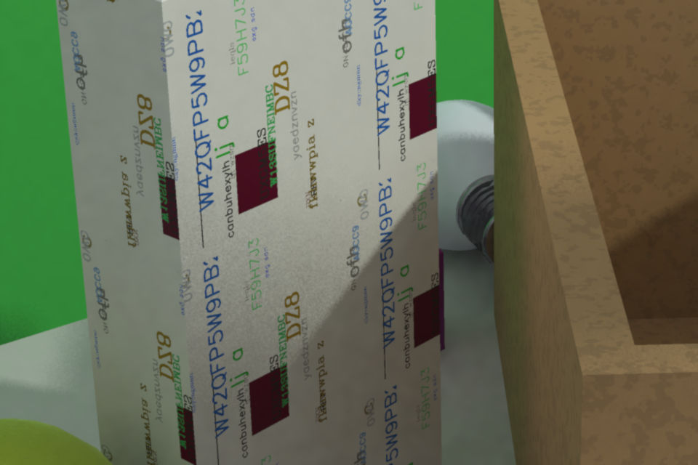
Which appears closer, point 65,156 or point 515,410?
point 515,410

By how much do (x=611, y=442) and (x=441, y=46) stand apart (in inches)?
28.02

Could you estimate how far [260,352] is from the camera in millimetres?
491

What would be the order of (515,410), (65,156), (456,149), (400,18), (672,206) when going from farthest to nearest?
1. (65,156)
2. (456,149)
3. (672,206)
4. (515,410)
5. (400,18)

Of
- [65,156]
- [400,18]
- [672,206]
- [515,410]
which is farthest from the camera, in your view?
[65,156]

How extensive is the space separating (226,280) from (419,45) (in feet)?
0.271

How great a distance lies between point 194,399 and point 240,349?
0.058 ft

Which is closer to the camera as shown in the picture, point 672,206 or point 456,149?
point 672,206

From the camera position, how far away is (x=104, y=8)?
0.450 meters

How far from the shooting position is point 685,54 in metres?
0.615

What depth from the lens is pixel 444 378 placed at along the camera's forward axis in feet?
2.059

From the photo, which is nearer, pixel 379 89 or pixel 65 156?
pixel 379 89

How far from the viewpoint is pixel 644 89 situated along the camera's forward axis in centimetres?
62.0

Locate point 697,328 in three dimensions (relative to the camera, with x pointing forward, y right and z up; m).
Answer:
(0.647, 0.116, -0.032)

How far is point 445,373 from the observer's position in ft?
2.071

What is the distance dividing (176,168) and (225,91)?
0.072 ft

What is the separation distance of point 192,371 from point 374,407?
0.074m

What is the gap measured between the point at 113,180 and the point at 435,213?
0.100 m

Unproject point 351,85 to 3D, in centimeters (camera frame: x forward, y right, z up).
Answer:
(48.9, 0.1, 3.7)

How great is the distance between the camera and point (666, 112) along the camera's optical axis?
24.55 inches

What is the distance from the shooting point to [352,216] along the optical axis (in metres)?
0.503

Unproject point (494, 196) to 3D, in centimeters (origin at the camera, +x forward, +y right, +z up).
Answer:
(64.4, 4.8, 1.2)

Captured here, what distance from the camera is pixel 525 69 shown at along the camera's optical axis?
540 mm
